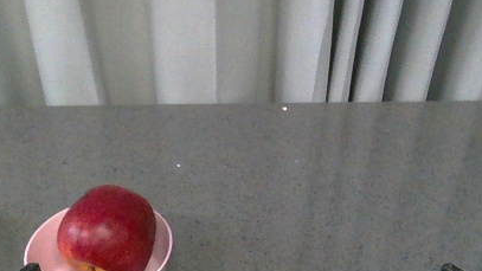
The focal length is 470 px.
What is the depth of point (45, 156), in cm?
60.9
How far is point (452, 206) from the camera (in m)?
0.51
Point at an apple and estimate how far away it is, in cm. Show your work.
Location: (107, 231)
Opposite edges: (64, 215), (151, 250)
Apparent size = √((151 − 64)² + (250 − 215)²) = 94 px
True size ≈ 7.5 cm
Distance from the camera = focal length × true size / apparent size = 470 × 7.5 / 94 = 37.5 cm
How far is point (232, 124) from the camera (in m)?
0.69
